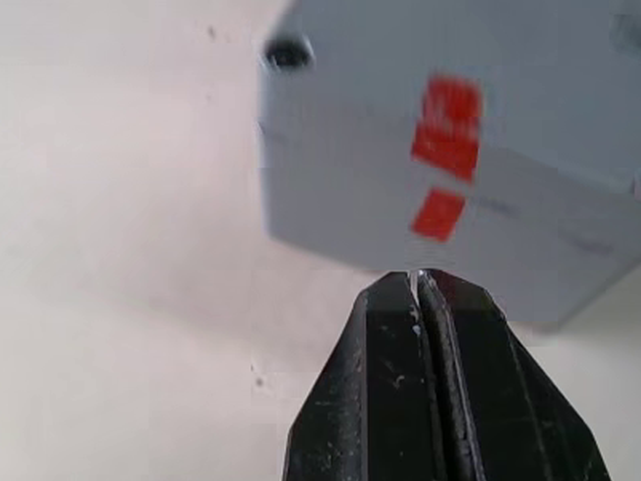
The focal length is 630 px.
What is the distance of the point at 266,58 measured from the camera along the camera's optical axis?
10.9cm

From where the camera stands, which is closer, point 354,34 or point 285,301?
point 354,34

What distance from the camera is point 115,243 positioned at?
0.151 m

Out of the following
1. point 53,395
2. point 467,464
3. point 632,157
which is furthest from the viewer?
point 53,395

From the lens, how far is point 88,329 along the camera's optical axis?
14.1cm

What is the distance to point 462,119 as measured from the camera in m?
0.106

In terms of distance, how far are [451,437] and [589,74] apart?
8.0cm

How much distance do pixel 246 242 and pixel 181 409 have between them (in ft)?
0.138

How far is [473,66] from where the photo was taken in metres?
0.111

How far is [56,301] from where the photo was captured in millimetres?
143

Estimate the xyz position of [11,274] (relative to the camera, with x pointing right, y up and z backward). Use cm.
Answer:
(-7.0, -0.8, -14.6)

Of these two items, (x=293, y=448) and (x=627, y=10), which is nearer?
(x=293, y=448)

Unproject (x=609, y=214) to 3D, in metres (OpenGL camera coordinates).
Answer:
(0.051, 0.005, -0.109)

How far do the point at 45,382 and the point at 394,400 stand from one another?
0.319 feet

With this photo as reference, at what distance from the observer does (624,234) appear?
0.365 feet

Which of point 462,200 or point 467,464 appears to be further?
point 462,200

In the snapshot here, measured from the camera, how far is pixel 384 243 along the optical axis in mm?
140

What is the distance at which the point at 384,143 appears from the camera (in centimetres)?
11.2

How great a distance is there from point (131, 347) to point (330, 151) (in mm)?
63

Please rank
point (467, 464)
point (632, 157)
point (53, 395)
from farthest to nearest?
1. point (53, 395)
2. point (632, 157)
3. point (467, 464)

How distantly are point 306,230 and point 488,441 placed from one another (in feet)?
0.300

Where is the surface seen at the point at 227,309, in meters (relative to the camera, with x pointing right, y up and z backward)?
(-0.021, -0.016, -0.146)
